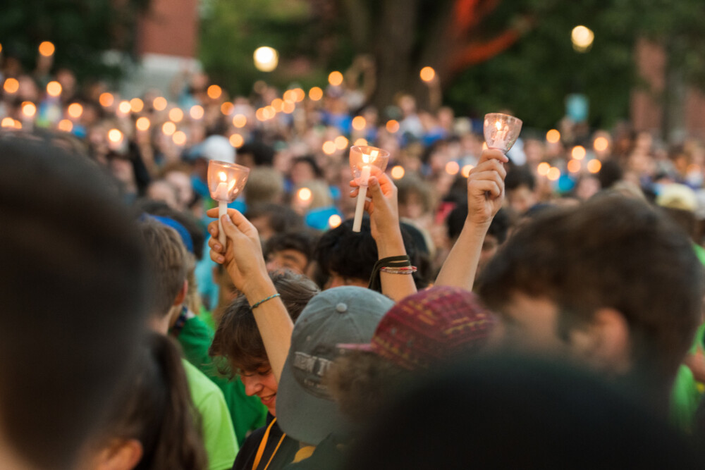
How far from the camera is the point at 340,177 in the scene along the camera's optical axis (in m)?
10.1

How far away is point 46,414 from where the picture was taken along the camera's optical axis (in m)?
0.98

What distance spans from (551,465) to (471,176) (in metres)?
2.15

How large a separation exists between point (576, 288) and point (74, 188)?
0.92 m

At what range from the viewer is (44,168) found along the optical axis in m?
0.93

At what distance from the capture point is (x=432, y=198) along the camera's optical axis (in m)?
7.40

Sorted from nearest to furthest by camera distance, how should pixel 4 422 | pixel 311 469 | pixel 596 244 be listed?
1. pixel 4 422
2. pixel 596 244
3. pixel 311 469

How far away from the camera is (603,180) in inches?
317

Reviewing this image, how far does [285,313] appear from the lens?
2.50 m

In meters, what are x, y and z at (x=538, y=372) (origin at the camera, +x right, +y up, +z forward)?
(0.17, -0.12, 0.79)

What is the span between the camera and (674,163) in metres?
14.4

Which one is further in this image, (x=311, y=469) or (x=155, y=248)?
(x=155, y=248)

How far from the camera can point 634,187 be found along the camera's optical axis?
19.7 feet

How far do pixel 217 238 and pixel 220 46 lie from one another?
49.7 metres

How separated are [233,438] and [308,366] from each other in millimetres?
1060

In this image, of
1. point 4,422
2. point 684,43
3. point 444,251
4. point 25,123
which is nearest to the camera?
point 4,422

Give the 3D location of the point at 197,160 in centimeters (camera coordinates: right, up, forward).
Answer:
(-164, 79, 929)

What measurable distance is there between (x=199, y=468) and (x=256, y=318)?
30.0 inches

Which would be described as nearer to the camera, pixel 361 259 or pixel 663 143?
pixel 361 259

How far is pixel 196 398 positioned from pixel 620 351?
5.02 feet

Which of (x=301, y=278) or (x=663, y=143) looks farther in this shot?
(x=663, y=143)

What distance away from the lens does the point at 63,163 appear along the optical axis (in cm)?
95

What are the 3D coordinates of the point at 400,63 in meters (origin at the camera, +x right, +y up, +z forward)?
(1.26, 4.48, 22.78)
